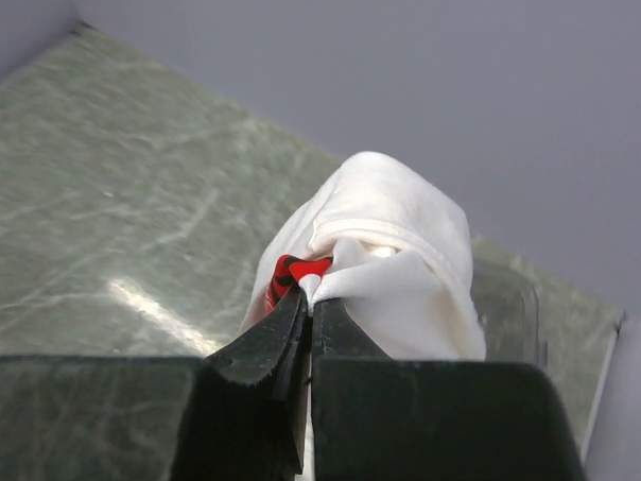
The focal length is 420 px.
| the surface at column 502, row 121 to the surface at column 602, row 30 straight line | 14.4 cm. |
| the surface at column 141, row 23 to the surface at column 463, row 362 straight line | 90.4 cm. |
| the surface at column 608, row 19 to the surface at column 184, row 336 straight line | 59.7 cm. |
| more distant of the surface at column 602, row 30 / the surface at column 141, row 23 | The surface at column 141, row 23. |
| the surface at column 42, row 36 camera range | 83.4 cm. |
| the surface at column 463, row 362 depth estimate | 3.4 cm. |
| the surface at column 608, row 19 distance from lens | 36.5 cm. |
| more distant: the surface at column 184, row 336 or the surface at column 502, row 121 | The surface at column 184, row 336. |
